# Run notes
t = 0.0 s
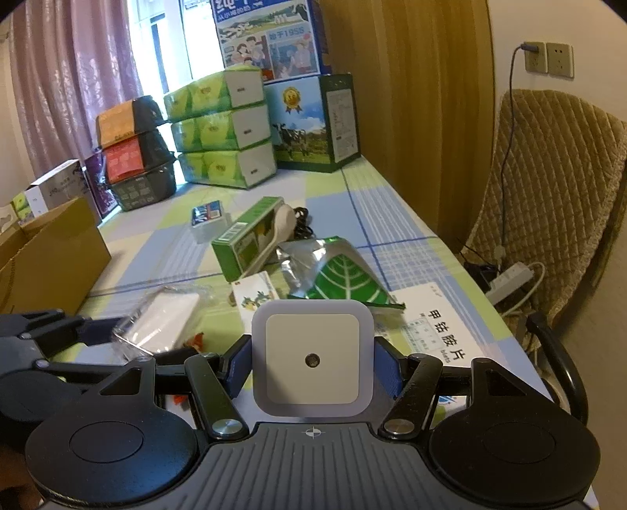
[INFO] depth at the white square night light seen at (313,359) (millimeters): 131
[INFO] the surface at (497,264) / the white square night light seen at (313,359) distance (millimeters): 748
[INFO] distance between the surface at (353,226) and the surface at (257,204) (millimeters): 131
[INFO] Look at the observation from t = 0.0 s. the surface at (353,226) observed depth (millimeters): 395
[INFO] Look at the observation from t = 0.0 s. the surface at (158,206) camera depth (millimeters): 598
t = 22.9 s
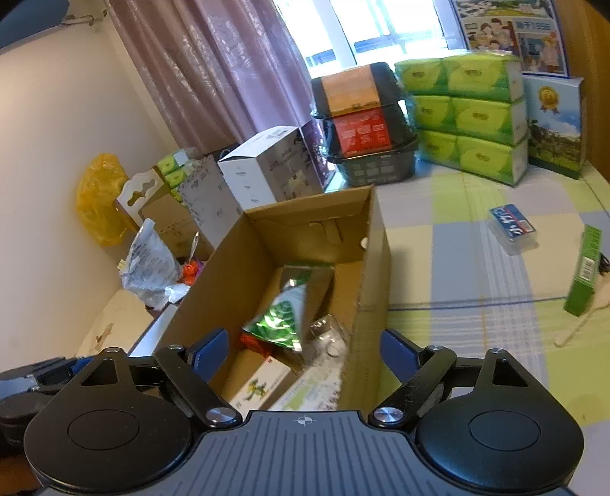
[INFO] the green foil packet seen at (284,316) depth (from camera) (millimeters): 345
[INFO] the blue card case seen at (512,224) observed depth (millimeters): 335
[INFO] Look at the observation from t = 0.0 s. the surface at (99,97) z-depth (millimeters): 1083
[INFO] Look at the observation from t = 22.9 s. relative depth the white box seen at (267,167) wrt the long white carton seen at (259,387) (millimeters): 183
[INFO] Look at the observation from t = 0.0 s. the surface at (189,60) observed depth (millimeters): 1268
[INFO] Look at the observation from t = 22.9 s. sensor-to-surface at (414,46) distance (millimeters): 2086
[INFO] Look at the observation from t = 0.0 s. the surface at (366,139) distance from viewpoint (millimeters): 708
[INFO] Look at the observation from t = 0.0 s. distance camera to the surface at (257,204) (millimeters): 361
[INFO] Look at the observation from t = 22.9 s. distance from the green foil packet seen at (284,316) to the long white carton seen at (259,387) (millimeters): 93
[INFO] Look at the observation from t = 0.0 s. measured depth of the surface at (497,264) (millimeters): 683
